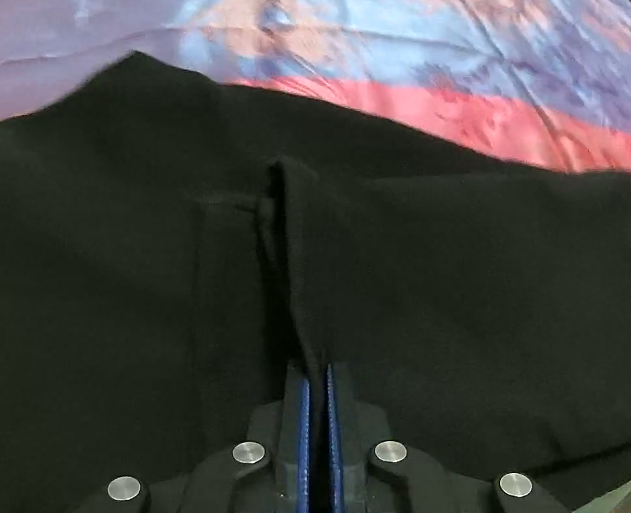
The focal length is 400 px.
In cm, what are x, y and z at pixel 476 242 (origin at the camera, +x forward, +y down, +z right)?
(16.8, -0.6, 7.1)

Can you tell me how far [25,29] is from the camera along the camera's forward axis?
23.5 centimetres

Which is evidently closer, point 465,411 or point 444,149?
point 465,411

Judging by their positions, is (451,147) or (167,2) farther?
(167,2)

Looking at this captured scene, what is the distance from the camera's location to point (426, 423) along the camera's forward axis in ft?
0.43

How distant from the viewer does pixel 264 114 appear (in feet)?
0.59

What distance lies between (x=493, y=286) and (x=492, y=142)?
11.7 centimetres

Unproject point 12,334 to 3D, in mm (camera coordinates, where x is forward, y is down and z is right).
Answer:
(121, 29, -116)

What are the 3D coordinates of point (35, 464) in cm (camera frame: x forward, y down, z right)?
(10.3, 7.3, -9.9)

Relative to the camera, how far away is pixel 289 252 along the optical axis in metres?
0.14

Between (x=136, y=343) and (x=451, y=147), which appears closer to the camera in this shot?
(x=136, y=343)

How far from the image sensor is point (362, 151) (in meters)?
0.18

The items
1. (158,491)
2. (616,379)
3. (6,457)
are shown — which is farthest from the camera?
(616,379)

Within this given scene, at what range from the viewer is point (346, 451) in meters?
0.08

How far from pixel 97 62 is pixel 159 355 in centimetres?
21.6

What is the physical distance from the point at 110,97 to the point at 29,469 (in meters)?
0.17

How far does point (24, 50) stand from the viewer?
22.4 centimetres

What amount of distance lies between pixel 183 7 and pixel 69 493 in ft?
1.05

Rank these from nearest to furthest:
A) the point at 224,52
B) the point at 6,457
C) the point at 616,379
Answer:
1. the point at 6,457
2. the point at 616,379
3. the point at 224,52

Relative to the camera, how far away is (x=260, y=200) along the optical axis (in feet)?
0.52

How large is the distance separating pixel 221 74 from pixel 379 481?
0.24 m

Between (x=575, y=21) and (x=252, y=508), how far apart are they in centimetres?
59.6

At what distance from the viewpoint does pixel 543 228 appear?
0.590 ft
